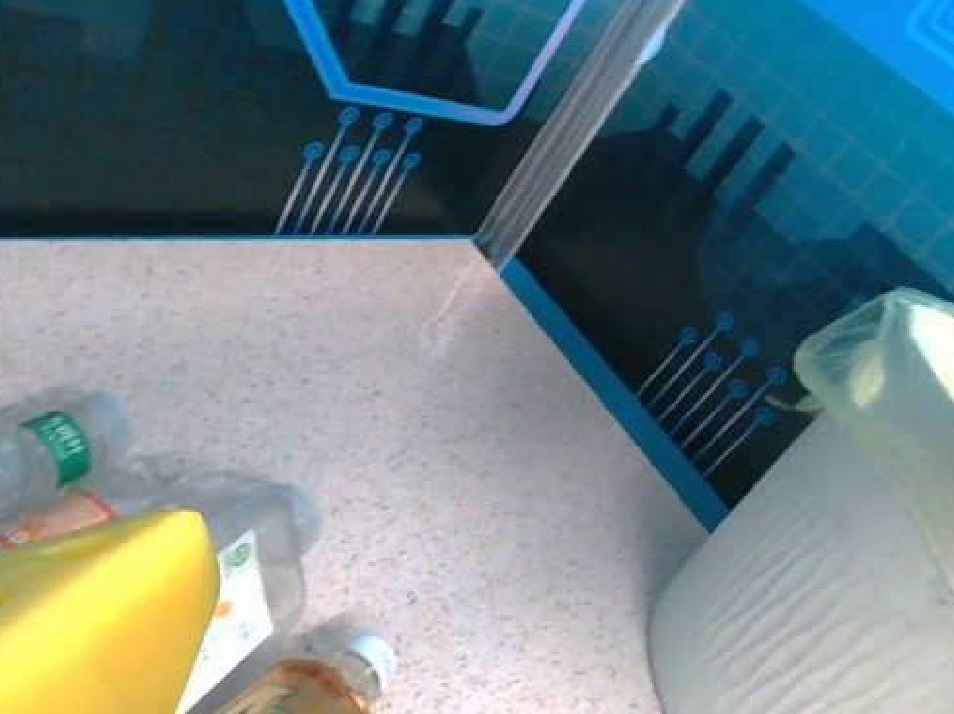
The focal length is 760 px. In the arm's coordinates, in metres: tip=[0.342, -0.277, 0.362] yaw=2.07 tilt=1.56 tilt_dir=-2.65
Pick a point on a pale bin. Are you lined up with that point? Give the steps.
Pale bin: pixel (871, 590)
Spot straight below the gripper: below the picture
Error right in the picture ≈ 0.271 m
Error up in the picture ≈ 0.218 m
Picture right, in the arm's axes = (cos(yaw), sin(yaw)) = (cos(2.07), sin(2.07)) = (-0.479, 0.878)
Picture up, in the arm's axes = (-sin(yaw), cos(yaw)) = (-0.878, -0.479)
Move = error right · picture right + error up · picture up = 0.271 · (-0.479, 0.878) + 0.218 · (-0.878, -0.479) = (-0.321, 0.134) m
Goal = tip + move = (0.342, -0.277) + (-0.321, 0.134) = (0.021, -0.143) m
Distance to move = √((-0.321)² + 0.134²) = 0.348 m
Lined up (within 0.02 m)? 0.348 ≥ 0.02, so no
